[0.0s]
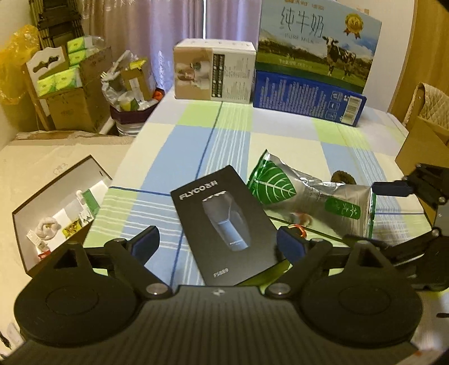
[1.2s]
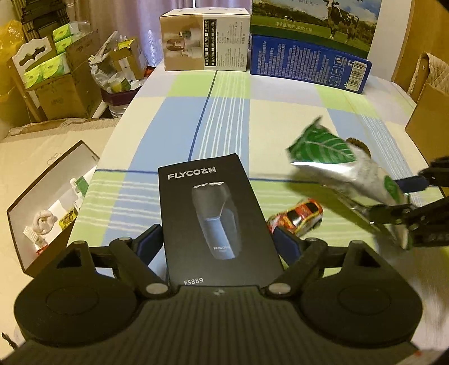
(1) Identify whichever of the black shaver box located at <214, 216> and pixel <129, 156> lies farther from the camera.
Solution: pixel <129, 156>
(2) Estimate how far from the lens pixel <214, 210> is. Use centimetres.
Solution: 14.1
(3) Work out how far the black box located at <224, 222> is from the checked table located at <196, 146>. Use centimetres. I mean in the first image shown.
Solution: 18.8
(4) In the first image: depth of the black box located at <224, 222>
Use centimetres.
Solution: 19.4
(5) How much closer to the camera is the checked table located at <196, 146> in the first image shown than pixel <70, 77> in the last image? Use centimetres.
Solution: 30.0
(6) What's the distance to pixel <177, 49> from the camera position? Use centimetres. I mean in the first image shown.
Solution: 38.5
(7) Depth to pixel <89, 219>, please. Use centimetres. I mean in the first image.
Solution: 50.3
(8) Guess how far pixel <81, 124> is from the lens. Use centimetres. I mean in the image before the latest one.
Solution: 84.8
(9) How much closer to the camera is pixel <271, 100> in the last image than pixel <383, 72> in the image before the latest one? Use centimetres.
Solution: 23.0
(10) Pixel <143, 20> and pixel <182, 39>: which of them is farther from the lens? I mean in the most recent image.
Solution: pixel <143, 20>
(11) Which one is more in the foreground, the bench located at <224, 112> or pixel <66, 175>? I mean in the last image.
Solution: bench located at <224, 112>
